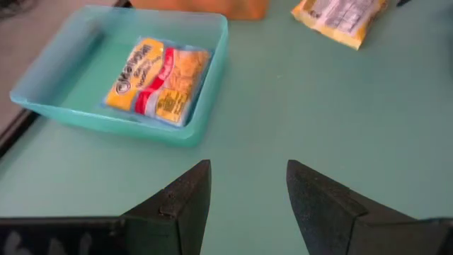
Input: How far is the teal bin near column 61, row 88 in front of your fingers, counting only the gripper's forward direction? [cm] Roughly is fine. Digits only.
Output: 26
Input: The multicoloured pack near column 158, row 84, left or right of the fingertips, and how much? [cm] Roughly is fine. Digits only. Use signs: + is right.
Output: -10
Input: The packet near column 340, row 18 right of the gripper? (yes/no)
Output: yes
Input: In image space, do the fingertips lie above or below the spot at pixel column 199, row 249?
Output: above
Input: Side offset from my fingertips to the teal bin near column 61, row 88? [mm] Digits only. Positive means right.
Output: -273
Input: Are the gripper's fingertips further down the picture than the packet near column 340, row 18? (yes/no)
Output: yes
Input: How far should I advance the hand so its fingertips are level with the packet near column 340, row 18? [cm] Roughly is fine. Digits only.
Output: 30
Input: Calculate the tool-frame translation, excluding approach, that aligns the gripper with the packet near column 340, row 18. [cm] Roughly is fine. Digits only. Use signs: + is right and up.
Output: 16, 10
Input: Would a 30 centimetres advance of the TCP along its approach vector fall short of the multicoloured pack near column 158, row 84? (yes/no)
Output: no
